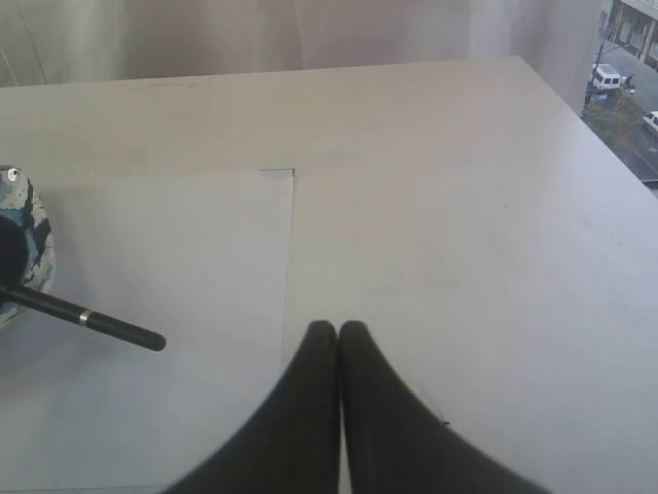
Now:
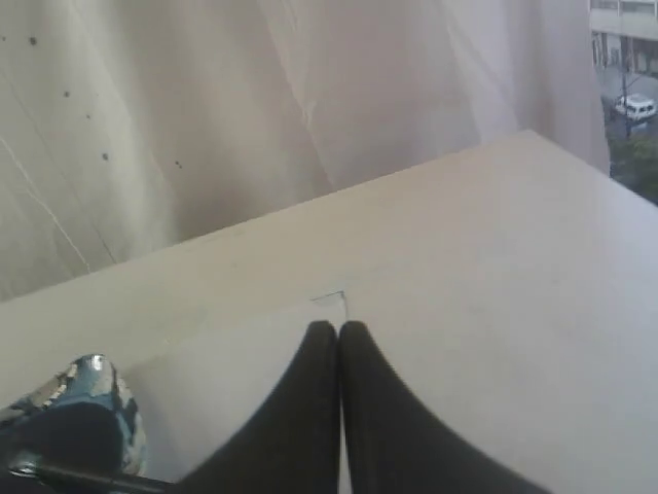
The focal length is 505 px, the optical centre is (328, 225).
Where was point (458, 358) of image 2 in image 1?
[395, 253]
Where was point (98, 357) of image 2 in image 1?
[14, 170]
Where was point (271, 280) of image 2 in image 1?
[220, 140]
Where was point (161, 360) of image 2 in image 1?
[85, 191]
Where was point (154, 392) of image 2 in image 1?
[71, 220]
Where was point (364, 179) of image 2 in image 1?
[339, 66]
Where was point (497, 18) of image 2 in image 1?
out of view
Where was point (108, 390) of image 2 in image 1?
[20, 206]
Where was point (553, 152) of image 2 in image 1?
[536, 85]
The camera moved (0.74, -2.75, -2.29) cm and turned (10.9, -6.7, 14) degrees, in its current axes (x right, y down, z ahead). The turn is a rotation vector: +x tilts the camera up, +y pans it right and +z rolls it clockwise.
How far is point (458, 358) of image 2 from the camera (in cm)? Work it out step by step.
Match in image 1: (395, 253)
Lens distortion: small
With the camera's turn undone = (395, 253) rotated by (-10.9, 6.7, -14) degrees = (476, 327)
Shift in y = 327 - 358 = -31 px
Pixels from centre = 327 - 225 = 102 px
Depth = (focal length * move down - pixels from centre * move ahead) / shift = (505 * (-2.75) - 102 * (-2.29)) / (-31) = (-1388.75 - (-233.58)) / (-31) = -1155.17 / (-31) = 37.3 cm
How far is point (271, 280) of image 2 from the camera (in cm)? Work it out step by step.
Match in image 1: (220, 140)
Lens distortion: small
With the camera's turn undone = (220, 140) rotated by (-10.9, 6.7, -14) degrees = (276, 257)
Shift in y = 257 - 280 = -23 px
Pixels from centre = 257 - 225 = 32 px
Depth = (focal length * move down - pixels from centre * move ahead) / shift = (505 * (-2.75) - 32 * (-2.29)) / (-23) = (-1388.75 - (-73.28)) / (-23) = -1315.47 / (-23) = 57.2 cm
